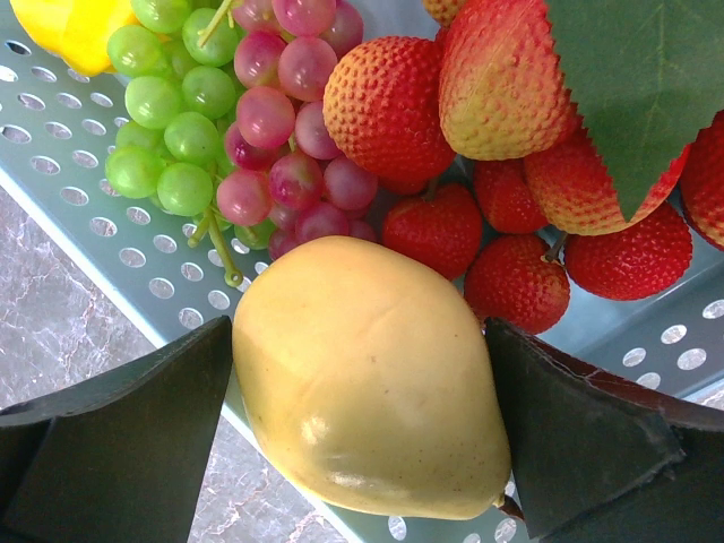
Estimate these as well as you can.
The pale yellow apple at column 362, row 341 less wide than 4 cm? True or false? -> false
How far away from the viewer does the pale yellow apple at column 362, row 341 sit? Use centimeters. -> approximately 10.3 cm
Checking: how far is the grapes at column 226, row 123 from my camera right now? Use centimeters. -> approximately 15.4 cm
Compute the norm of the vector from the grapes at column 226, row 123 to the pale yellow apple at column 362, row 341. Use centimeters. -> approximately 9.7 cm
